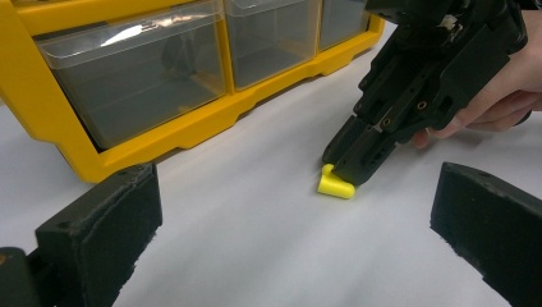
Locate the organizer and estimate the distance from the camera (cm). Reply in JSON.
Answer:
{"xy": [191, 128], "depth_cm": 22.7}

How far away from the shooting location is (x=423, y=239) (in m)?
0.171

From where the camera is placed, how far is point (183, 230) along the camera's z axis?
0.594 ft

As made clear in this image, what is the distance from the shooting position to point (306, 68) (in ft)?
1.000

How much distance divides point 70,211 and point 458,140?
276mm

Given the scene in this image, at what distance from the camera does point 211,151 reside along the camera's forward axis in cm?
23.8

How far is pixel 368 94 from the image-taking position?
8.14 inches

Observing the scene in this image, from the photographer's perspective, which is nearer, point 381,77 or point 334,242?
point 334,242

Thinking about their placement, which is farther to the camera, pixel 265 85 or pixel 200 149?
pixel 265 85

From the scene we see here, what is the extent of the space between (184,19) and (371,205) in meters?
0.180

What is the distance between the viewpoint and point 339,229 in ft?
0.587

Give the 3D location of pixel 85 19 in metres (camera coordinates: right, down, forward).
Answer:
(-0.102, -0.074, 0.151)

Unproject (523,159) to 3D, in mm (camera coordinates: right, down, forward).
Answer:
(202, 4, 220)

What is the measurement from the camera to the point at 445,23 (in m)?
0.163

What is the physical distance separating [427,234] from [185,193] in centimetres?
16.5

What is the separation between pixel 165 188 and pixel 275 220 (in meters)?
0.088

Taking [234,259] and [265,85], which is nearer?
[234,259]

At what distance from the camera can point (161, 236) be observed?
17.8cm
